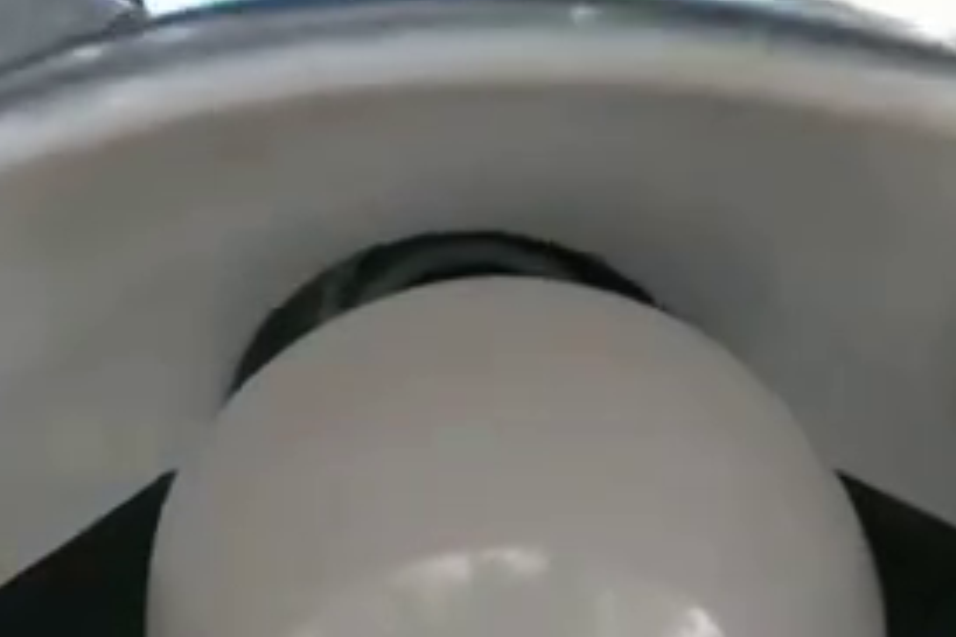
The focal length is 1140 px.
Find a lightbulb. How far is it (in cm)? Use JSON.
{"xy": [520, 600], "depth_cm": 7.1}
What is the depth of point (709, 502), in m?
0.07
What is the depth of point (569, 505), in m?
0.07
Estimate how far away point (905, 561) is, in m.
0.08
